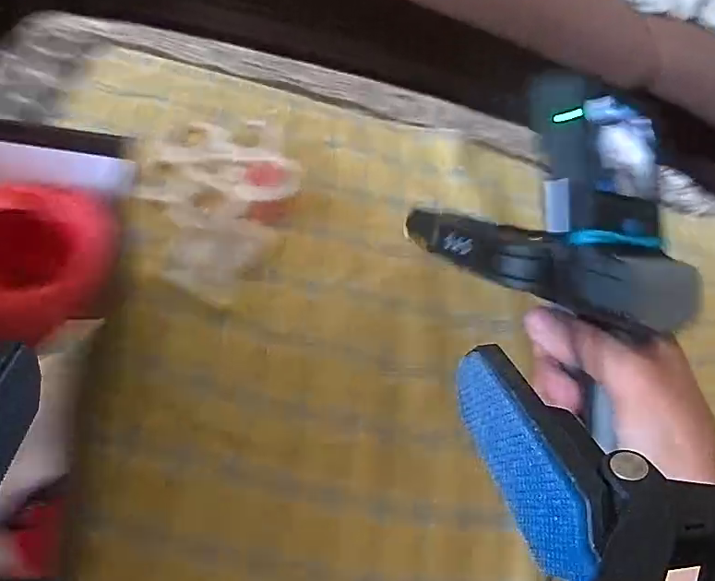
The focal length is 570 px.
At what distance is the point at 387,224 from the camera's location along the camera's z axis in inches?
17.03

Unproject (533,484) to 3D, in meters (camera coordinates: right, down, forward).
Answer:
(0.031, 0.034, 0.091)

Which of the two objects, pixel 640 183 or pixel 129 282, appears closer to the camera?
pixel 640 183

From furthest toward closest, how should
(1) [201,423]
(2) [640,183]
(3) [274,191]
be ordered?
(3) [274,191], (1) [201,423], (2) [640,183]

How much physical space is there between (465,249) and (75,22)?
0.432m

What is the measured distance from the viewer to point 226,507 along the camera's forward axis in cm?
28.7

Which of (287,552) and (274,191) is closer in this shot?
(287,552)

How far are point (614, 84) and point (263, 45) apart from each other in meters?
0.736

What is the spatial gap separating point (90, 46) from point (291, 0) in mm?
612

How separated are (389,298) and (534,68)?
833 millimetres

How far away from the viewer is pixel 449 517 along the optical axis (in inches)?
12.81

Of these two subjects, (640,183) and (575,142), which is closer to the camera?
(575,142)

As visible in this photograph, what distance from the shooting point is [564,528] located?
0.080 m

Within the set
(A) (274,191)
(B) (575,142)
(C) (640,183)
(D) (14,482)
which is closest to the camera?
(D) (14,482)

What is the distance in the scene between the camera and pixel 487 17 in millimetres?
936

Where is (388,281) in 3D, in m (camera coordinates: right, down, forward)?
(0.022, -0.006, 0.404)

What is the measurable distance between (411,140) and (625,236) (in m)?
0.288

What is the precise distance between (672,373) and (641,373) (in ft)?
0.061

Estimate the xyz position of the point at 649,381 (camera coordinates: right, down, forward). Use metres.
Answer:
(0.136, 0.047, 0.238)

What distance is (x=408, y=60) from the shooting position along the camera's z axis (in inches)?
41.08

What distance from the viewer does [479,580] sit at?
30.9 centimetres

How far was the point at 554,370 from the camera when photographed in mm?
274

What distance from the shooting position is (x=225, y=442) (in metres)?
0.306
